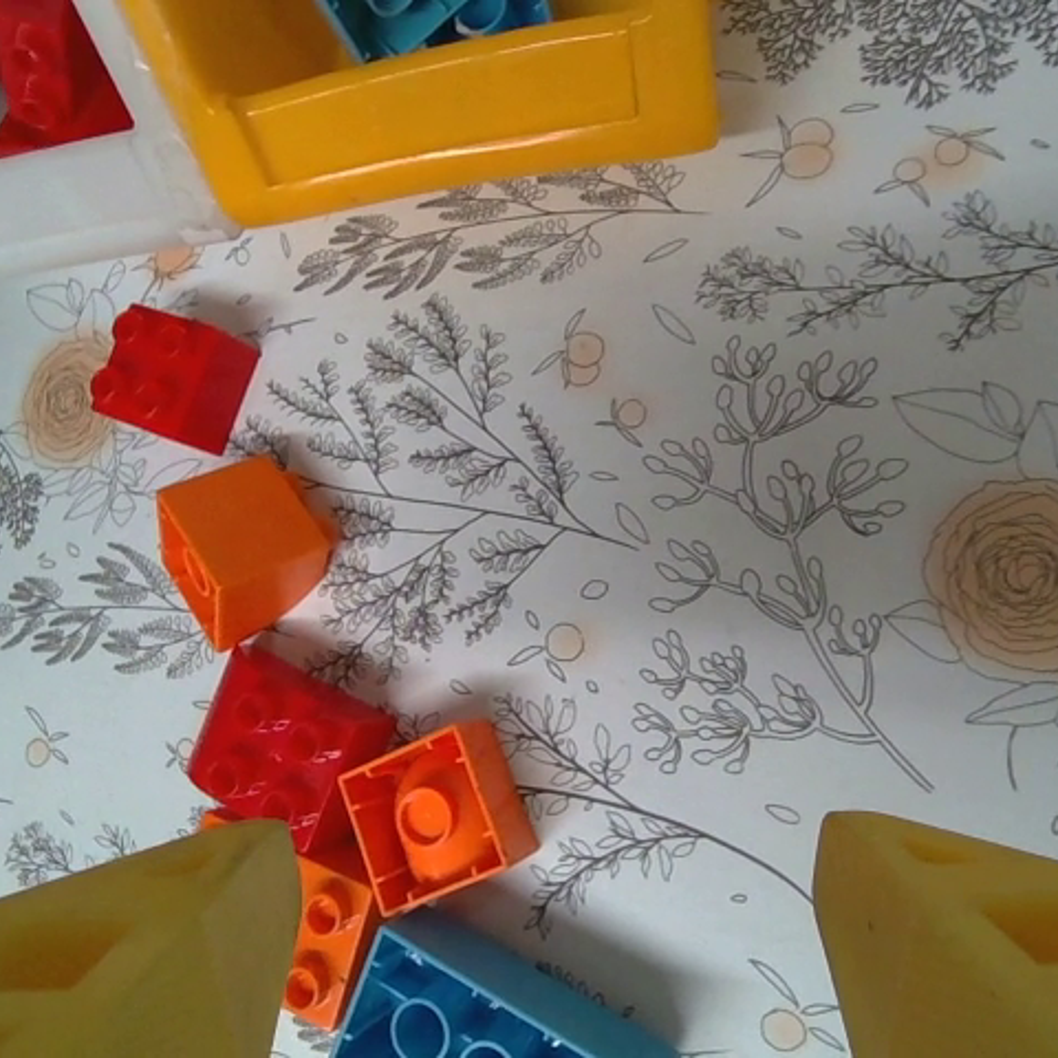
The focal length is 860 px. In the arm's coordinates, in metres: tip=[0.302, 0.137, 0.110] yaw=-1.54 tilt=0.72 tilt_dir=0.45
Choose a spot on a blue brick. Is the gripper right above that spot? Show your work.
Blue brick: pixel (497, 1019)
Where the gripper would land: (708, 782)
Offset right in the picture ≈ -0.043 m
Offset up in the picture ≈ -0.047 m
Picture right, in the arm's axes = (cos(yaw), sin(yaw)) = (cos(-1.54), sin(-1.54)) = (0.031, -1.000)
Picture up, in the arm's axes = (-sin(yaw), cos(yaw)) = (1.000, 0.031)
Move = offset right · picture right + offset up · picture up = -0.043 · (0.031, -1.000) + (-0.047) · (1.000, 0.031) = (-0.048, 0.042) m
Goal = tip + move = (0.302, 0.137) + (-0.048, 0.042) = (0.254, 0.179) m
Distance to move = √((-0.048)² + 0.042²) = 0.064 m
Lined up (within 0.02 m)? 0.064 ≥ 0.02, so no
